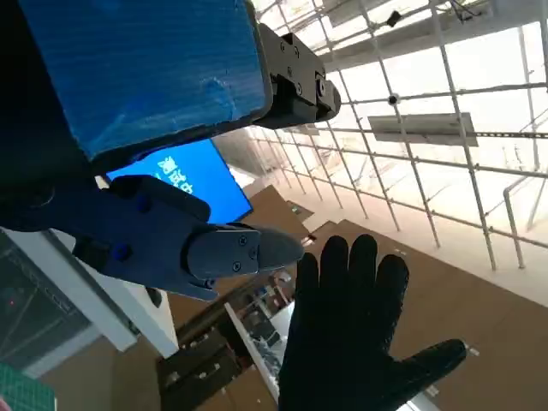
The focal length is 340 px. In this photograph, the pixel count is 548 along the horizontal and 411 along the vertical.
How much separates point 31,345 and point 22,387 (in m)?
0.959

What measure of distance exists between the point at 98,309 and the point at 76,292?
0.080m

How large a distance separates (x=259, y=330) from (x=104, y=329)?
2.428m

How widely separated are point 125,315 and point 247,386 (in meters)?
1.781

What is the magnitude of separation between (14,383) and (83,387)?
1.897 metres

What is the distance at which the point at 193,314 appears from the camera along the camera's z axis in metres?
3.448

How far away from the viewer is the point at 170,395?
272.5 centimetres

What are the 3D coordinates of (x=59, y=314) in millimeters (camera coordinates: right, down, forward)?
(-783, 393, 1219)

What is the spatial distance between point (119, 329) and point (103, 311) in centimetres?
7.7

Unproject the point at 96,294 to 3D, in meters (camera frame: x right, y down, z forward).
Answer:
(-0.502, 0.248, 0.947)

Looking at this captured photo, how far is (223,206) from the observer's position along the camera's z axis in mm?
1252

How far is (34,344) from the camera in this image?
1196mm

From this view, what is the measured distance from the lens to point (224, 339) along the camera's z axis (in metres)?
3.080

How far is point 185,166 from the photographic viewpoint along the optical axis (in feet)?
3.774

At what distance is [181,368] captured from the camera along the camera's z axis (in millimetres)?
2961

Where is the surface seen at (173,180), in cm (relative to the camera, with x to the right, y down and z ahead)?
(-33.8, -9.3, 113.9)

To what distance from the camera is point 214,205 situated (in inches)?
48.57

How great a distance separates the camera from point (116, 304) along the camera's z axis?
100.2cm
